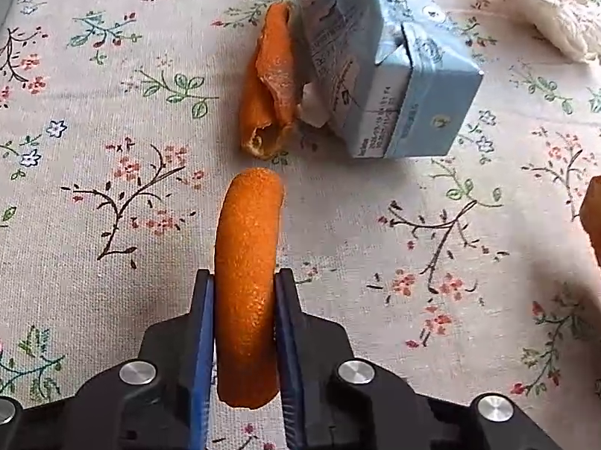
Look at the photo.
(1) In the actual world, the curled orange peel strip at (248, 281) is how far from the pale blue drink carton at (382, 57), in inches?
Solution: Around 3 in.
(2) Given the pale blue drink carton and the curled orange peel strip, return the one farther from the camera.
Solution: The pale blue drink carton.
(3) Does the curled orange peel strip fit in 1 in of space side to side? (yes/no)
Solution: Yes.
